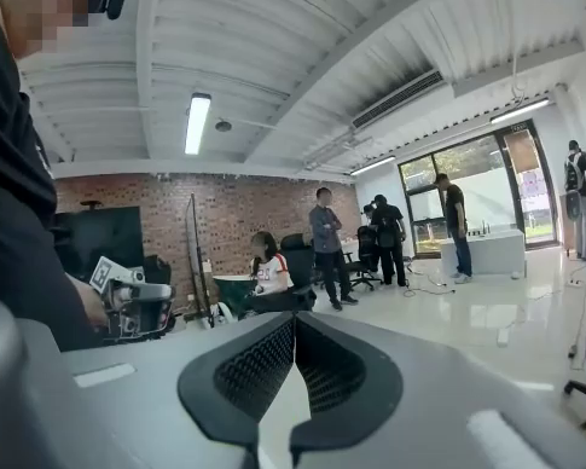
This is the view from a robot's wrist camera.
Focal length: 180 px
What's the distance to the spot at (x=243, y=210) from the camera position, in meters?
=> 3.309 meters
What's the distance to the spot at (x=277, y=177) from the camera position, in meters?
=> 3.798 meters
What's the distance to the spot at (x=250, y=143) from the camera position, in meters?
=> 3.015 meters
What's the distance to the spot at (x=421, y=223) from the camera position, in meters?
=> 3.958 meters
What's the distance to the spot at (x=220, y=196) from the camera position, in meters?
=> 3.077 meters
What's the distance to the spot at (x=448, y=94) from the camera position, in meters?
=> 1.458 meters
